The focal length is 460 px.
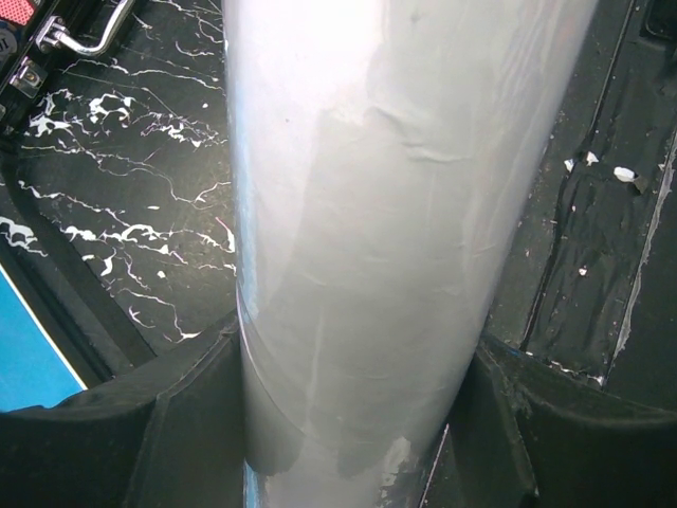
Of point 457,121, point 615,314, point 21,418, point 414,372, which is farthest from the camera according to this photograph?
point 615,314

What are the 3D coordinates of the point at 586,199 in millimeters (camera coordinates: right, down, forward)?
(204, -45, 368)

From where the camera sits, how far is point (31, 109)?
1.407ft

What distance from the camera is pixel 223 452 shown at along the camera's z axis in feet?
0.331

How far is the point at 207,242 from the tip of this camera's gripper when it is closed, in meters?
0.264

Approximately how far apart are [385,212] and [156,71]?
0.431m

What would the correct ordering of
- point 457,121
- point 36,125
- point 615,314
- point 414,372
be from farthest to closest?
point 36,125 > point 615,314 > point 414,372 > point 457,121

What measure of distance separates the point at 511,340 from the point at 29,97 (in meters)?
0.466

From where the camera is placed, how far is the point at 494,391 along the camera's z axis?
0.269ft

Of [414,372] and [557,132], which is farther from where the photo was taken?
[557,132]

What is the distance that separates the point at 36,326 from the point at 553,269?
0.416m

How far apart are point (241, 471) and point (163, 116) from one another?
0.374 meters

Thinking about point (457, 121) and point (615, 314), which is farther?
point (615, 314)

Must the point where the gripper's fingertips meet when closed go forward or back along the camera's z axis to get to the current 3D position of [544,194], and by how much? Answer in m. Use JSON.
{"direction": "forward", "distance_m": 0.229}

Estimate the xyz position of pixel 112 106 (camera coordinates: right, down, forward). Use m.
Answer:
(-0.206, -0.135, 0.425)

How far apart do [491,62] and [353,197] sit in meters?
0.027

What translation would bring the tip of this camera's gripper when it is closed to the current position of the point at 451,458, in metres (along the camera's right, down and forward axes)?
(0.080, 0.133, 0.185)

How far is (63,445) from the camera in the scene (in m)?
0.048

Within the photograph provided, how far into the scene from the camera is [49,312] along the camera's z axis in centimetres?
37.6

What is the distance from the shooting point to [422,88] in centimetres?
6.2

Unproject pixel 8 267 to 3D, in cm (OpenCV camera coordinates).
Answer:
(-27.2, 1.1, 38.5)

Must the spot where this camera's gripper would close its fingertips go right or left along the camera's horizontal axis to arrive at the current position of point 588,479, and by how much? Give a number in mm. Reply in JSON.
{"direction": "right", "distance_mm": 27}

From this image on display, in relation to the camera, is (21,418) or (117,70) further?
(117,70)

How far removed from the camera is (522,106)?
2.61 inches

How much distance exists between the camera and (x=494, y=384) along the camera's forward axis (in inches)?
3.28

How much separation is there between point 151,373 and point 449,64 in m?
0.077

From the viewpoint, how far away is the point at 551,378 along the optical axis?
0.285 feet
